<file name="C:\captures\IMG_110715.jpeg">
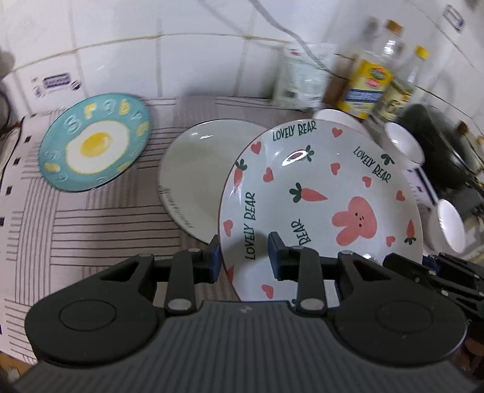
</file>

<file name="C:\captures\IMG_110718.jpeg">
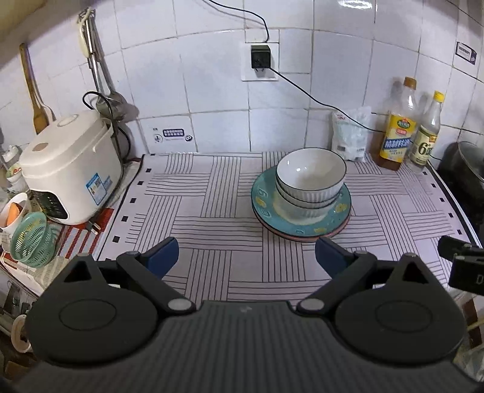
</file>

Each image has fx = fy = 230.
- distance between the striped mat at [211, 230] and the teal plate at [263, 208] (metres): 0.109
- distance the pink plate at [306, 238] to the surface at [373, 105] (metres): 0.418
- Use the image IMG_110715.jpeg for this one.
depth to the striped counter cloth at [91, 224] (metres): 0.242
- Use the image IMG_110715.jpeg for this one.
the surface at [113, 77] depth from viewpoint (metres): 0.329
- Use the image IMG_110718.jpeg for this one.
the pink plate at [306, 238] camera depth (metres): 0.389
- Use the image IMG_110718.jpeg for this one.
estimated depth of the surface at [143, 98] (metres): 0.511
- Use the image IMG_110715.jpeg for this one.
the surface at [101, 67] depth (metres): 0.302
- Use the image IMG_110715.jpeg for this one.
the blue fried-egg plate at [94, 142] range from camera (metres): 0.302
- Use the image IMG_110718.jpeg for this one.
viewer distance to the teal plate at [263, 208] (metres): 0.429
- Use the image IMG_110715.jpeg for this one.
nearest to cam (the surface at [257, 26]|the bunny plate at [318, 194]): bunny plate at [318, 194]
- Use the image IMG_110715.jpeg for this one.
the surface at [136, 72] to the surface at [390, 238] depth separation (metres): 0.155
